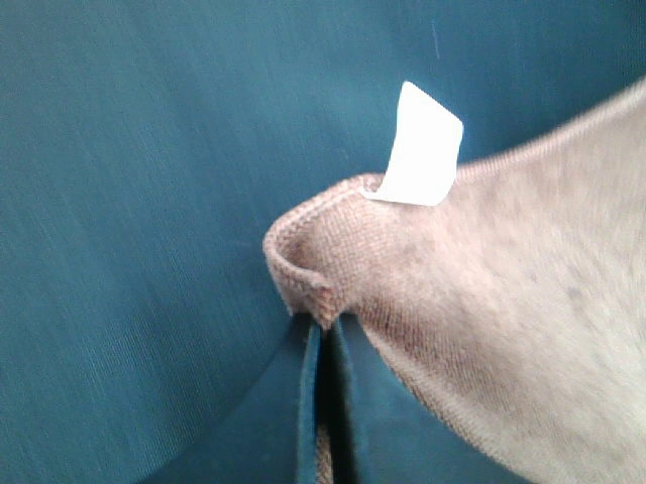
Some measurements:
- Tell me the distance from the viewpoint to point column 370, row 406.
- 3.1 inches
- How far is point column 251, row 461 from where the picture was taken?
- 2.5 inches
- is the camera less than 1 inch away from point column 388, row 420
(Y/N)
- N
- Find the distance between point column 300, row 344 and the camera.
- 3.9 inches
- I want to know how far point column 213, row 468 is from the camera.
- 2.4 inches
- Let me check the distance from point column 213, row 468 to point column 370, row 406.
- 1.1 inches
